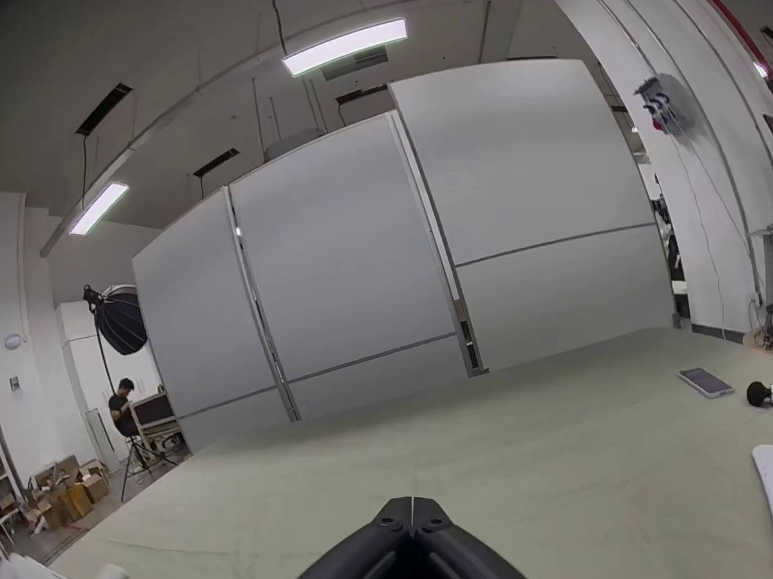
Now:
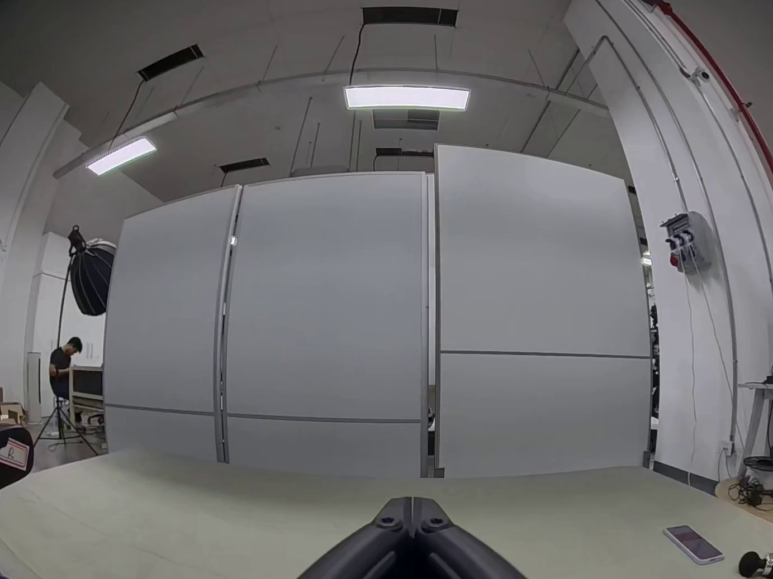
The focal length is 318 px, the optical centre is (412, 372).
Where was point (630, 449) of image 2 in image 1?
[656, 312]
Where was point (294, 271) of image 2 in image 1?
[304, 240]
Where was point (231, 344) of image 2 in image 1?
[271, 322]
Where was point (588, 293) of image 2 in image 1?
[577, 176]
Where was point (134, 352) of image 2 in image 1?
[188, 363]
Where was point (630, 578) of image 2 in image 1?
[645, 414]
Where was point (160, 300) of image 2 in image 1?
[194, 310]
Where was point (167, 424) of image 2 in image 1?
[239, 411]
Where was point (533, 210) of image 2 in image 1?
[501, 114]
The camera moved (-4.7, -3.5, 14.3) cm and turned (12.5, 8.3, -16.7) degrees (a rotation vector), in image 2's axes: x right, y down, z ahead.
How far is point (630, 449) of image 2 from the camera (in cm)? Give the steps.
Same point in image 1: (656, 312)
Lens distortion: too large to triangulate
Depth ≈ 139.6 cm
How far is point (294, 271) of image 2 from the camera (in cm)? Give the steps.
Same point in image 1: (304, 240)
Lens distortion: too large to triangulate
Depth ≈ 138.7 cm
